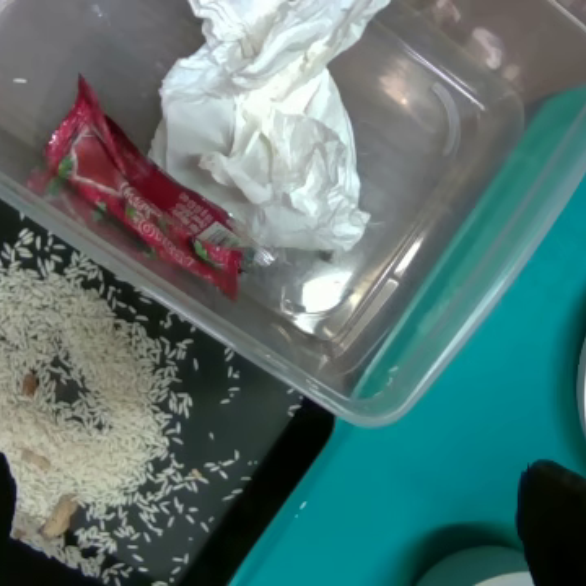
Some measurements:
Input: Left of the end effector or right of it, where's the red sauce packet seen at <95, 160>? Format: JSON
Output: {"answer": "left"}
Input: Is the robot's tool lined up with the white napkin seen at <254, 137>, allowing 0.015 meters of error? Format: JSON
Output: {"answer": false}
Input: How far must the end effector move forward until its tips are level with the white napkin seen at <254, 137> (meters)? Format: JSON
Output: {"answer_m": 0.189}
Input: Along the direction of approach, how far does the red sauce packet seen at <95, 160> lie ahead of the tips (meters)? Format: JSON
Output: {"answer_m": 0.188}
Input: To point my fingers straight at the red sauce packet seen at <95, 160>, up or down in my image? Format: JSON
Output: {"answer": "up"}
